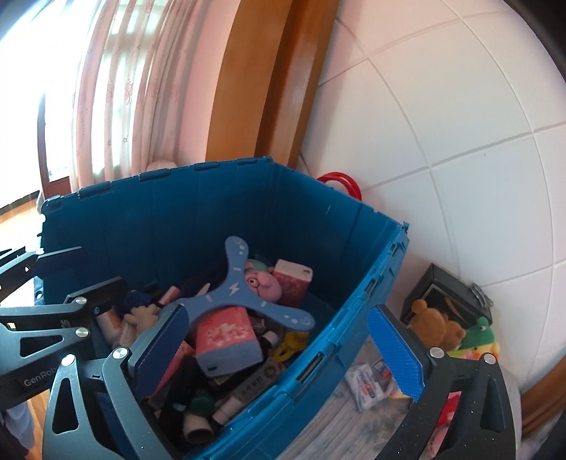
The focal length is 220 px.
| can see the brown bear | yes |
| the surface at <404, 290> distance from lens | 670 mm |
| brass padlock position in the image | not visible |
